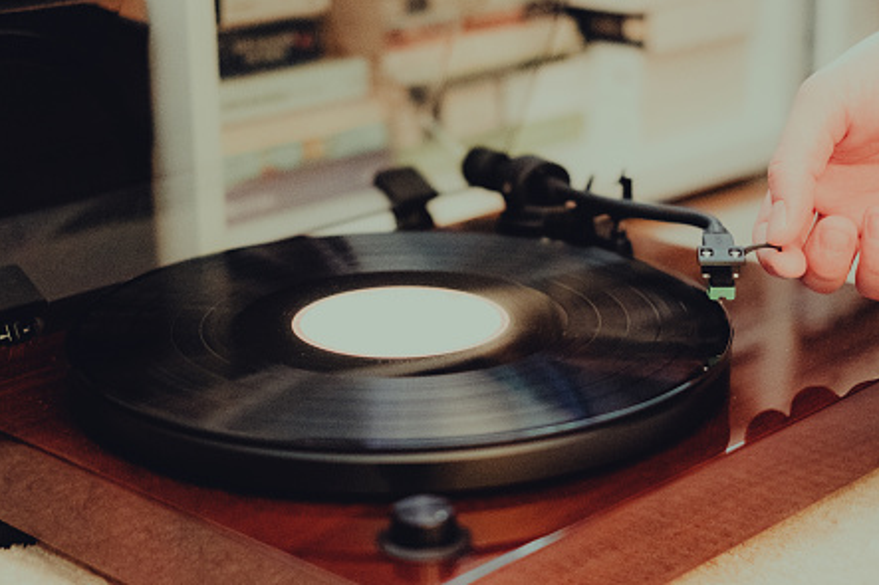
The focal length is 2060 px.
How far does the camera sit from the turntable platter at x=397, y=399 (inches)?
35.2 inches
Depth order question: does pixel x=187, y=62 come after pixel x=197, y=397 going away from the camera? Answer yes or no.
Yes
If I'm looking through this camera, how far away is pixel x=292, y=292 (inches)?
41.4 inches
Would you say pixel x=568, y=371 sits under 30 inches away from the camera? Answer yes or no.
No
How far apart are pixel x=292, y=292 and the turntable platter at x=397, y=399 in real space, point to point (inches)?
6.8 inches
